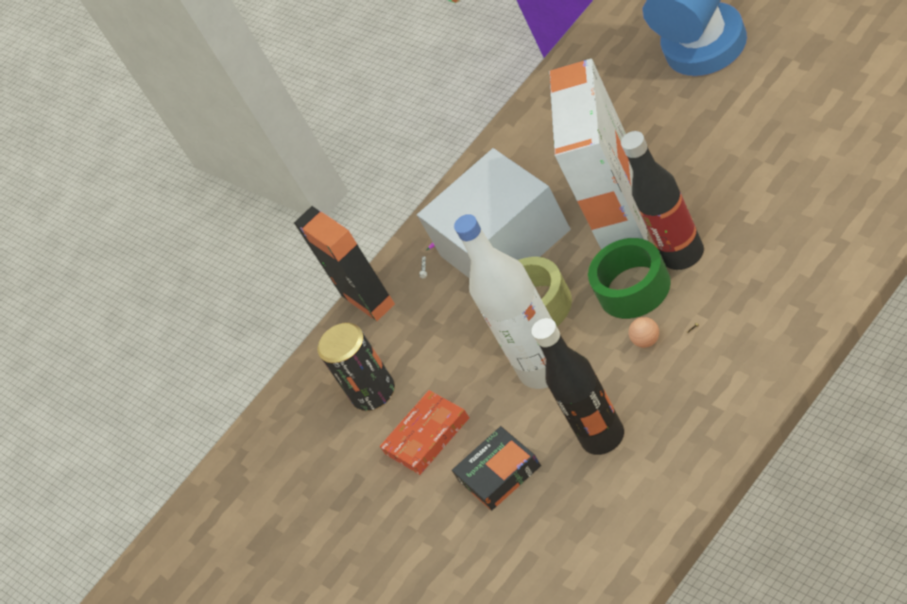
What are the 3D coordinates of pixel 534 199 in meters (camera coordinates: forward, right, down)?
(2.836, 0.111, -0.141)

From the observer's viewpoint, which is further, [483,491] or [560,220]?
[560,220]

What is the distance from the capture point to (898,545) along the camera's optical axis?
3.387 meters

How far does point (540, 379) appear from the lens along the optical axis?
8.963 feet

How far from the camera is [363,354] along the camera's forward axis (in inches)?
108.67

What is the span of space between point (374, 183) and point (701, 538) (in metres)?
2.014

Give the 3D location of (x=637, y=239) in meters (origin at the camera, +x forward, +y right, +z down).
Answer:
(2.784, 0.248, -0.085)

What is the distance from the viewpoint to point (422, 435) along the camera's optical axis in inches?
108.01

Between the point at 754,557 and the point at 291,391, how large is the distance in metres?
0.972

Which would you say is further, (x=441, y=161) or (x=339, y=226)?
(x=441, y=161)

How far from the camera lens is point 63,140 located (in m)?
4.891

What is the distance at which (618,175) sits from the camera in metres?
2.748

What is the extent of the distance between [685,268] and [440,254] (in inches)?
14.77

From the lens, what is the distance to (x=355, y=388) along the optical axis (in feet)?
9.156

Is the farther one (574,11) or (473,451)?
(574,11)

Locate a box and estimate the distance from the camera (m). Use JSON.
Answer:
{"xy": [499, 209], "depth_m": 2.846}

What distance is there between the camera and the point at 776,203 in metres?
2.798

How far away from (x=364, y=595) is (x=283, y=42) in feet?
7.868
